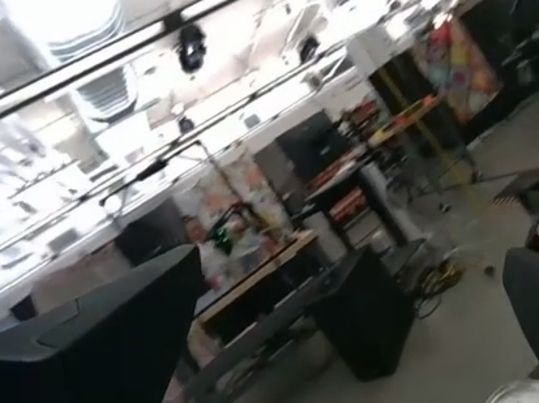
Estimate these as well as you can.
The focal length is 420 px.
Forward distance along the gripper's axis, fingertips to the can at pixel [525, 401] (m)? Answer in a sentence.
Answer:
The axial distance from the jaws to the can at pixel [525, 401] is 0.134 m.
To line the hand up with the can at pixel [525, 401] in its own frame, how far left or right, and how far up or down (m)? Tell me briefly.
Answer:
Move 0.139 m to the right and 0.188 m down.
